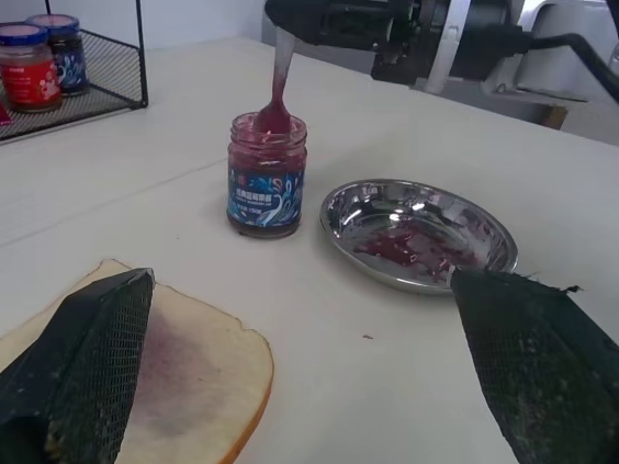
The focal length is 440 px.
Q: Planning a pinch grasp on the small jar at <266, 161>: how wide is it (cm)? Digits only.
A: 5.4
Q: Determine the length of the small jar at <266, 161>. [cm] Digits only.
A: 7.7
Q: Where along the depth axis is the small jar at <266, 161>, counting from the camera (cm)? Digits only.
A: 29.3
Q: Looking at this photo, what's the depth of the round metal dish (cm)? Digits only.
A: 34.1
